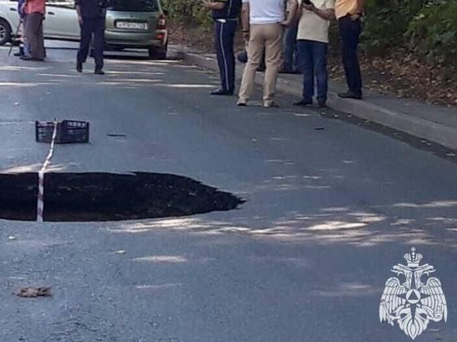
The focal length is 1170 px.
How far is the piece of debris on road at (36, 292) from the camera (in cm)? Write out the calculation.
Edges: (15, 293), (52, 292)
True size ≈ 17.8 cm
Size in the image = √((52 − 15)² + (293 − 292)²) = 37 px
Depth = focal length × true size / size in the image = 1170 × 17.8 / 37 = 562.9 cm
